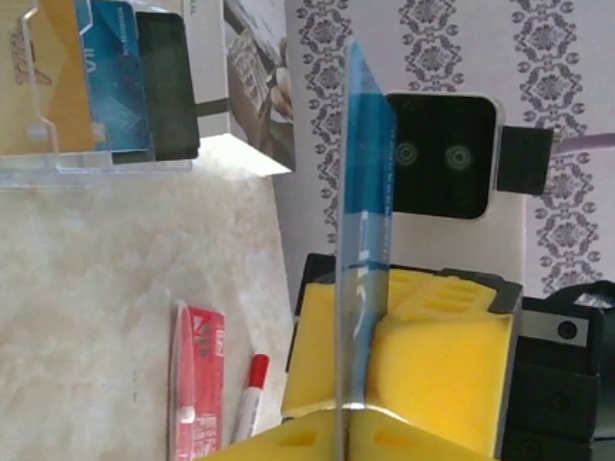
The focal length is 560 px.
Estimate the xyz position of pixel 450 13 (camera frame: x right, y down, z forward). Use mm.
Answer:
(176, -267, 678)

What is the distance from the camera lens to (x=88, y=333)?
1.153 feet

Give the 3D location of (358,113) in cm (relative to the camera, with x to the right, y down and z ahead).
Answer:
(0.8, -1.8, 8.5)

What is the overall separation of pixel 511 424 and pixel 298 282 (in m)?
0.569

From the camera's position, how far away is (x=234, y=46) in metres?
0.519

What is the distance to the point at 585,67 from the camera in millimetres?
634

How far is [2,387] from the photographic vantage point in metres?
0.286

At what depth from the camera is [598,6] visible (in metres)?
0.625

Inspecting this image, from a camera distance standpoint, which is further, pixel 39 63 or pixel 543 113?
pixel 543 113

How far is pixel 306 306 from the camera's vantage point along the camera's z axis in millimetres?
140

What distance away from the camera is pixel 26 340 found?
0.304 meters

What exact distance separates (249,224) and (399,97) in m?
0.423

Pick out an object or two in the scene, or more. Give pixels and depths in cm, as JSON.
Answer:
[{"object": "red packet", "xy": [195, 379], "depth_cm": 44.5}, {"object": "marker", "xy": [251, 397], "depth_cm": 53.9}]

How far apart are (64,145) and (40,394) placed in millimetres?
135

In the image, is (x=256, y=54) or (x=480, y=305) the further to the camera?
(x=256, y=54)

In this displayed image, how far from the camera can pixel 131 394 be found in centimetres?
38.2

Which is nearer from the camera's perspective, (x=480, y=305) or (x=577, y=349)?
(x=480, y=305)

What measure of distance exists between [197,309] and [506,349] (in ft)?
1.212
